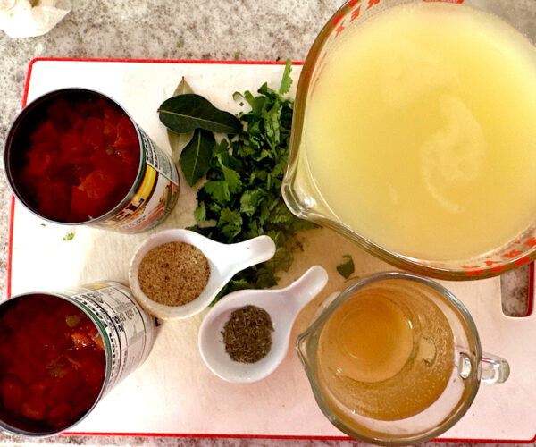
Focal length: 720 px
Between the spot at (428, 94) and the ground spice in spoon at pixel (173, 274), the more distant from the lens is the ground spice in spoon at pixel (173, 274).
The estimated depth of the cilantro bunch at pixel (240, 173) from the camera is 45 centimetres.
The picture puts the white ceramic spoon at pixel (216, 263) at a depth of 45 centimetres.
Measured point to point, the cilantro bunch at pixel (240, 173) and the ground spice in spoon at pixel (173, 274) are 8 centimetres apart.
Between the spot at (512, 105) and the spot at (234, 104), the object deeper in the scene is the spot at (234, 104).
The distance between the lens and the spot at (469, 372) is 40 centimetres.
